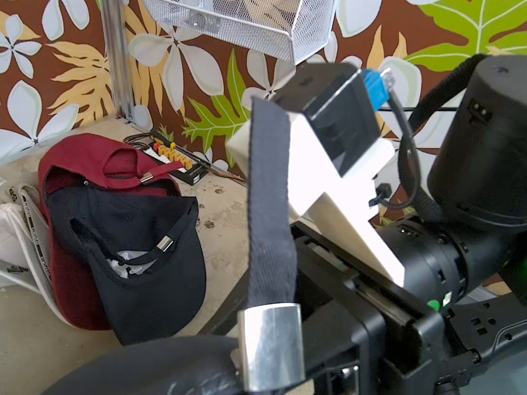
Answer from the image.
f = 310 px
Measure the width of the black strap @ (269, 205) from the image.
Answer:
1.2cm.
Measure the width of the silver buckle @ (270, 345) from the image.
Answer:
1.8cm.
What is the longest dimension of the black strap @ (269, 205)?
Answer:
5.4cm.
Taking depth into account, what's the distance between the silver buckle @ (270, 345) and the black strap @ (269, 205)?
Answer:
3.6cm.
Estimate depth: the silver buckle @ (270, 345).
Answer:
8.6cm.
